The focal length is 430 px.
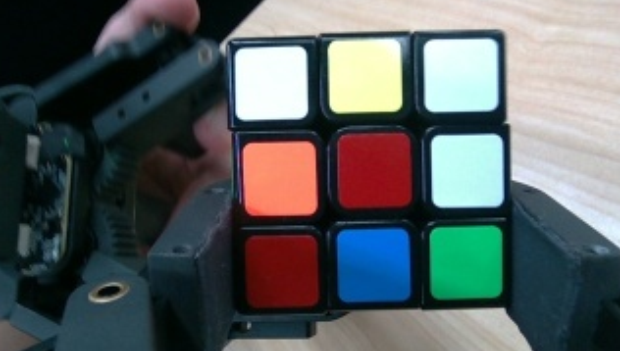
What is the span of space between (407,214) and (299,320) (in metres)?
0.033

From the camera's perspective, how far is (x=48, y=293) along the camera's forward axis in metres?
0.134

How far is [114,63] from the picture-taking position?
0.142 meters

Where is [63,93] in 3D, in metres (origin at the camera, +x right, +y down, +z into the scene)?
(-0.080, -0.027, 0.143)

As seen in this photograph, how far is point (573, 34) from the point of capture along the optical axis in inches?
9.15

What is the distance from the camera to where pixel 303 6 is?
0.431 m

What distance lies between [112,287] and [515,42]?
26.2 centimetres

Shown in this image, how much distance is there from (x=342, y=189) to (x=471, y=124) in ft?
0.095

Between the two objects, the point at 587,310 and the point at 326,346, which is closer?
the point at 587,310

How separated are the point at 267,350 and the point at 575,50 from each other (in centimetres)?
23.4

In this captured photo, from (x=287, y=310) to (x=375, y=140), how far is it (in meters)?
0.039

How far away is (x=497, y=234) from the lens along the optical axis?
0.085 m

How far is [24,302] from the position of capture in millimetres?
131

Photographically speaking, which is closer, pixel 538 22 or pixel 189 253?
pixel 189 253

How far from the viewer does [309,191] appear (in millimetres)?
87

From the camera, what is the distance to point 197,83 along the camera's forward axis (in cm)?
13.9

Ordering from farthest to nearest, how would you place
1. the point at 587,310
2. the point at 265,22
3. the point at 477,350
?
the point at 265,22
the point at 477,350
the point at 587,310

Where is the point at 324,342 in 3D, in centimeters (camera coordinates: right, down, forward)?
(0.8, 8.4, 21.3)

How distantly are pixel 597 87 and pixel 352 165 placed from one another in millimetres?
188

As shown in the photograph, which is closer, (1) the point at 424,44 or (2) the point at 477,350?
(1) the point at 424,44

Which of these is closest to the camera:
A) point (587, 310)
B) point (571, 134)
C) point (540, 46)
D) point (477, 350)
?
point (587, 310)

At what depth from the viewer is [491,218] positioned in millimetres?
85

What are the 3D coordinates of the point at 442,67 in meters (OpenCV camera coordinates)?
(0.026, -0.021, 0.083)
